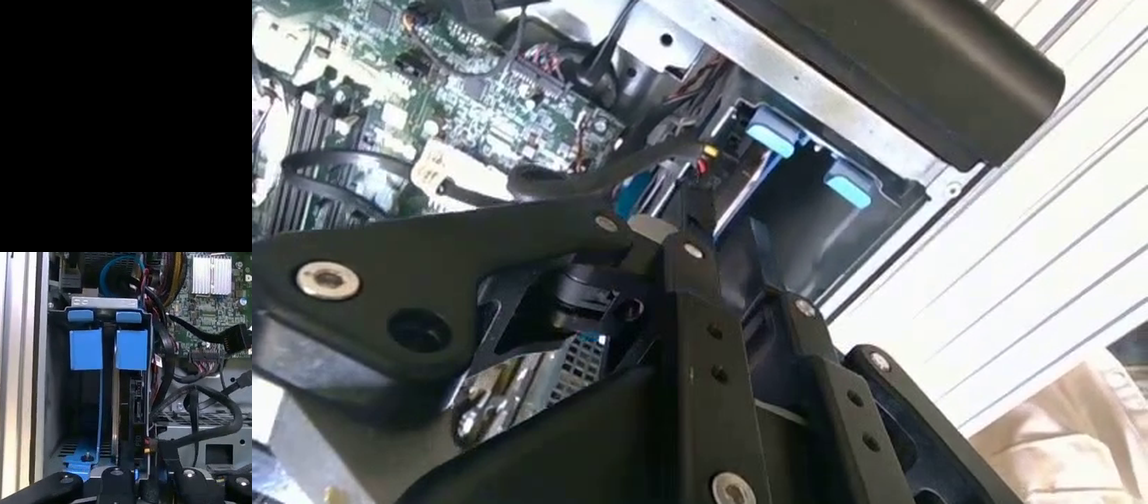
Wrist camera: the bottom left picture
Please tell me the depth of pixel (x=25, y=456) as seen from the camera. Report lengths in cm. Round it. 36
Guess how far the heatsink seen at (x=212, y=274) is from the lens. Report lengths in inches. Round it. 13
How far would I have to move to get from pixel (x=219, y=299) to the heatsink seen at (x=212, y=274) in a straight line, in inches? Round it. 1
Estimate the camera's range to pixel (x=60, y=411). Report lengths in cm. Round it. 27
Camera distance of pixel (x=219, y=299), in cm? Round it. 34
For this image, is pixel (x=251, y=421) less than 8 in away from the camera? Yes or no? no
